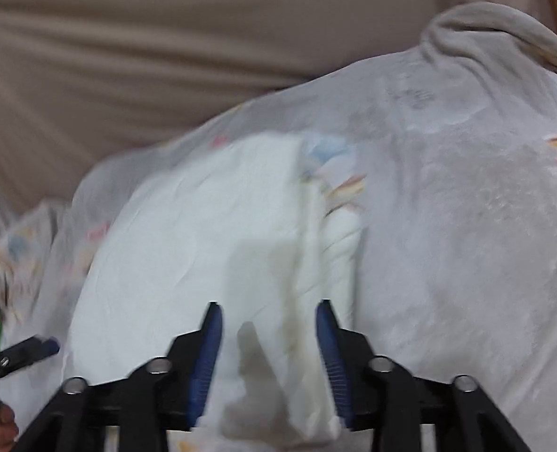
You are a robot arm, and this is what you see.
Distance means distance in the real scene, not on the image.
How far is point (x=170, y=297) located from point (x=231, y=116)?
My estimate is 489 millimetres.
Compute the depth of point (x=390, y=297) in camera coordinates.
Estimated at 217 millimetres.
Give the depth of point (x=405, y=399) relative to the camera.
Point (x=405, y=399) sits about 60 millimetres away.
